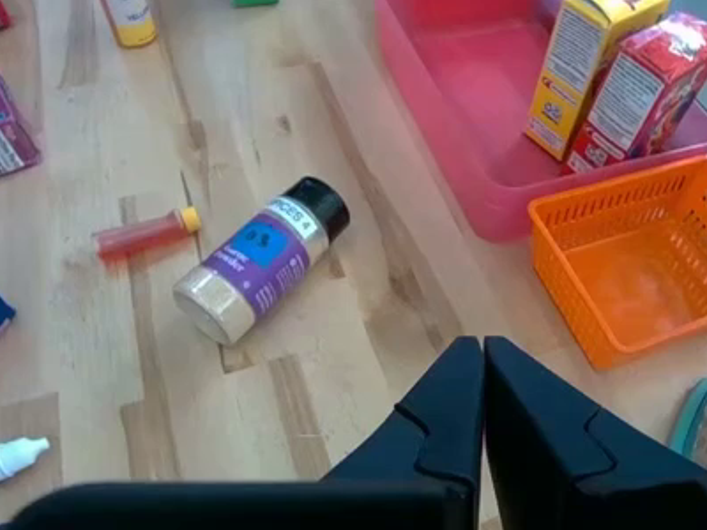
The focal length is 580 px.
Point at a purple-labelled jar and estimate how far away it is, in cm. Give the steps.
Pixel: (232, 290)
Edge pixels: (195, 322), (337, 194)
Size in the image = sqrt((337 - 195)^2 + (322 - 194)^2) = 191 px
True size: about 11.5 cm
Depth = focal length * true size / size in the image = 580 * 11.5 / 191 = 34.9 cm
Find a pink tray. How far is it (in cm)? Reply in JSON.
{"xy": [463, 15], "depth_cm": 53.5}
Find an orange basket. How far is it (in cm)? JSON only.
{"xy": [663, 255], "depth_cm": 42.2}
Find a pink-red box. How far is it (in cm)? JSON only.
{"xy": [667, 59], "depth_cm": 34.8}
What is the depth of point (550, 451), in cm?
6.5
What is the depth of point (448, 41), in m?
0.539
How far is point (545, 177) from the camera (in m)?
0.454
